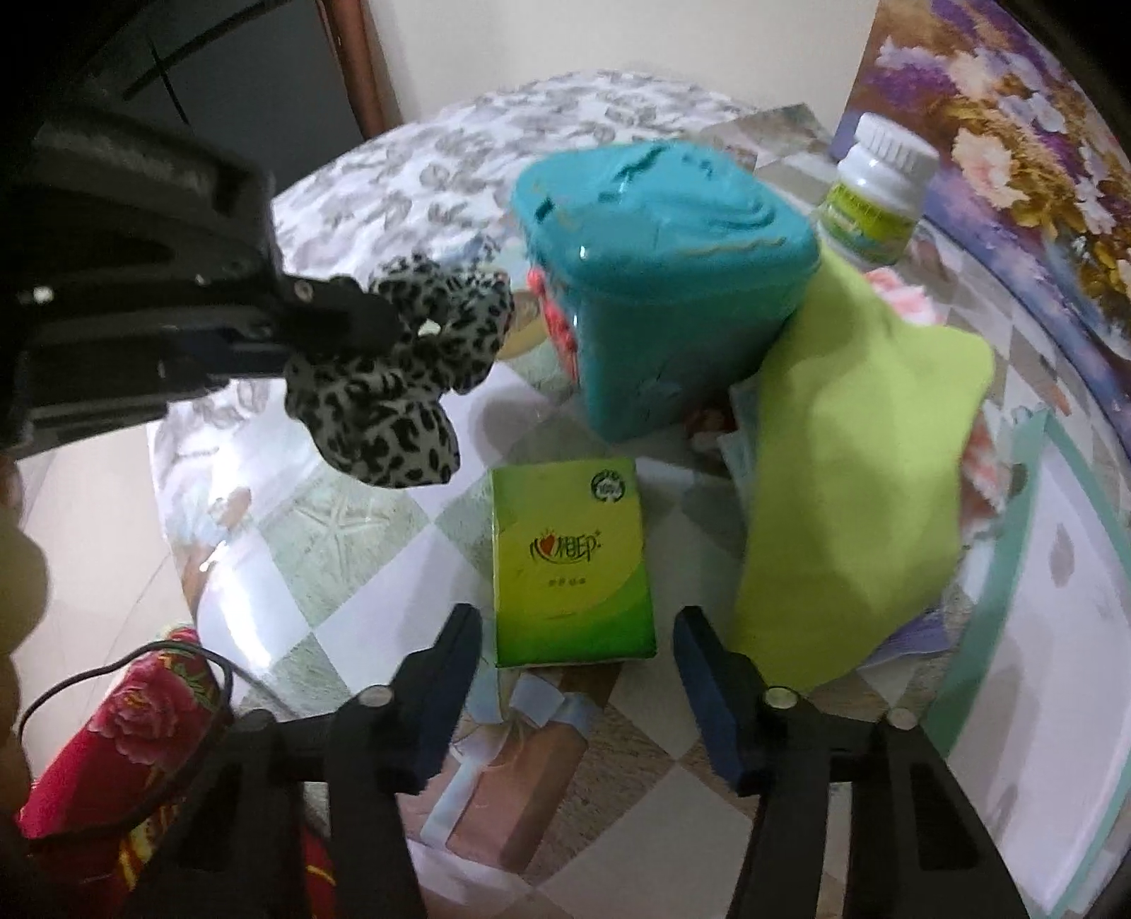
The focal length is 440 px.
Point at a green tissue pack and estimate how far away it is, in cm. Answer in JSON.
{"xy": [571, 579], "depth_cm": 11.6}
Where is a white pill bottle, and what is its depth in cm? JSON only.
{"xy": [869, 215], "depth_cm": 16.0}
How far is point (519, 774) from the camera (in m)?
0.119
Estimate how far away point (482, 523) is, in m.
0.155
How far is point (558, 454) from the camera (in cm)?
16.3
